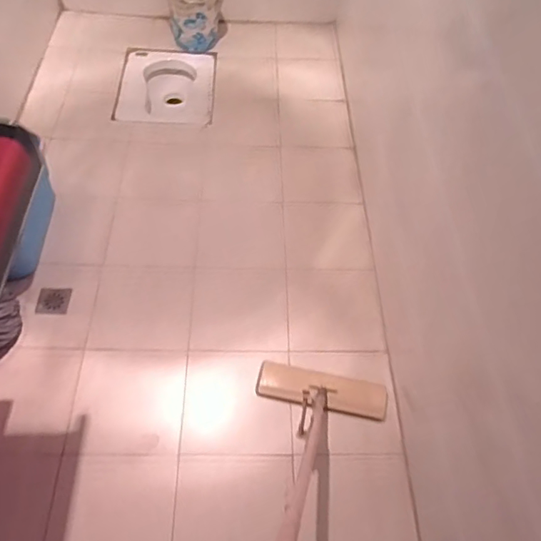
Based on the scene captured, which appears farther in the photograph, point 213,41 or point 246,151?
point 213,41

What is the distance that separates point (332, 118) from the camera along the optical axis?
7.315 feet

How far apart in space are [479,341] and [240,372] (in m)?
0.746

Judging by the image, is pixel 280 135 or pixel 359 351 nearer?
pixel 359 351

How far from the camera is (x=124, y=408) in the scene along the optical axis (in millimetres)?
1461

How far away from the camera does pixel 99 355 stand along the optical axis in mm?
1562

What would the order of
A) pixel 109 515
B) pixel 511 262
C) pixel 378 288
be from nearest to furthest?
1. pixel 511 262
2. pixel 109 515
3. pixel 378 288

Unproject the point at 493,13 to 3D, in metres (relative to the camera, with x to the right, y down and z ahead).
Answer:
(0.479, -0.552, 1.078)

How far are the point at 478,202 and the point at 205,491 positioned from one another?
39.25 inches

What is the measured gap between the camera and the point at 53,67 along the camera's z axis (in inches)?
99.14

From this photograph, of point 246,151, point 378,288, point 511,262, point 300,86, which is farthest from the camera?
point 300,86

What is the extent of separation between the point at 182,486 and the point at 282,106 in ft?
5.599

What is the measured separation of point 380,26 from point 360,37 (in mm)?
281

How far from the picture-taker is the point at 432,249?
4.089 ft

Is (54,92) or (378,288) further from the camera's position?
(54,92)

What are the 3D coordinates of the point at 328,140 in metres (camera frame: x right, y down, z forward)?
(0.253, -0.563, 2.185)

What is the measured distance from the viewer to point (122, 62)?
2.447 meters

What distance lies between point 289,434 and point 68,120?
166.2cm

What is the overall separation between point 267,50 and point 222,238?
1.295m

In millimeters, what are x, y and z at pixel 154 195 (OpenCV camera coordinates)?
(-452, -291, 1959)

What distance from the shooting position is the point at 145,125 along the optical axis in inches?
87.83

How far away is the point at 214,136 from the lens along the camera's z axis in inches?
87.23

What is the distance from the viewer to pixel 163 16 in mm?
2626
